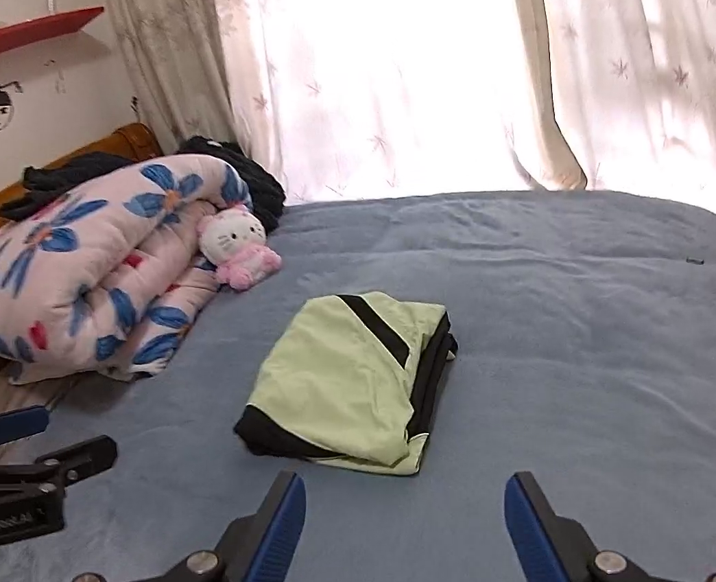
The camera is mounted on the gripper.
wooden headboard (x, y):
(x=132, y=141)
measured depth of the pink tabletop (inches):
No pink tabletop visible
